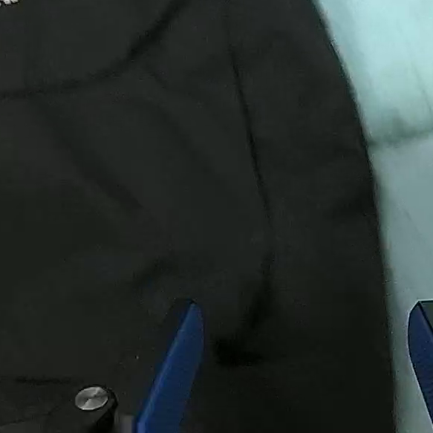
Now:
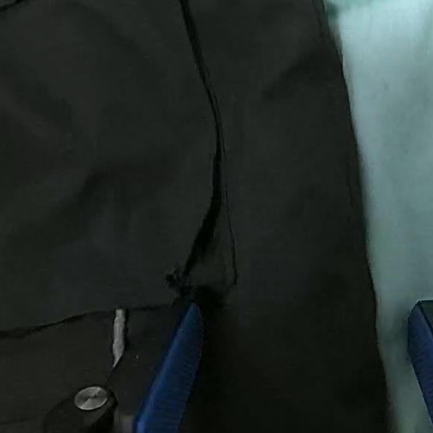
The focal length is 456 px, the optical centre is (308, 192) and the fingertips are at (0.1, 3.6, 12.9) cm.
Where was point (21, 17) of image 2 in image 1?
[87, 99]
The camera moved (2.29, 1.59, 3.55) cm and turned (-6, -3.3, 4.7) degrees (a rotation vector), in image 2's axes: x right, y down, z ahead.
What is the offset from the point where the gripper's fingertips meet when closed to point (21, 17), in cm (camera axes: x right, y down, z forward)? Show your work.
Match in image 1: (87, 99)
Lens distortion: too large to triangulate
Estimated depth ≈ 13.5 cm
Right of the camera ≈ -10.6 cm
Down from the camera ≈ -6.5 cm
From the fingertips = (right, down, depth) - fingertips = (-10.6, -6.5, 13.5) - (0.1, 3.6, 12.9) = (-10.7, -10.1, 0.6) cm
Between the fingers? no
